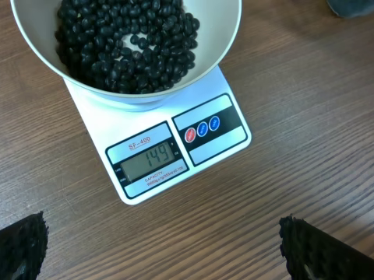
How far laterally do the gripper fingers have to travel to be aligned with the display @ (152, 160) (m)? It comes to 0.017 m to the left.
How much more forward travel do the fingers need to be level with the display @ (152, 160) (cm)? About 14.9 cm, forward only.
